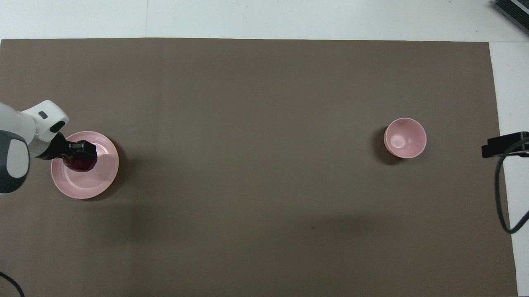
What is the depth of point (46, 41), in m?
0.934
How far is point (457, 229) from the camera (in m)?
0.853
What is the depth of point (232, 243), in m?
0.843
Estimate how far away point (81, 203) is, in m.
0.846
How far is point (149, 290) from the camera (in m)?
0.816
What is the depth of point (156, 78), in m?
0.901
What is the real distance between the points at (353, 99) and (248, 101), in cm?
33.6
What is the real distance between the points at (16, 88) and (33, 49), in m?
0.142
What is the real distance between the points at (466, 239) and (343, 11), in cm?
82.0
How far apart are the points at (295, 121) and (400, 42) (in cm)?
44.2
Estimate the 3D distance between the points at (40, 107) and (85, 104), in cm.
29.7
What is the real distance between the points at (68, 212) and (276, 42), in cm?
82.6
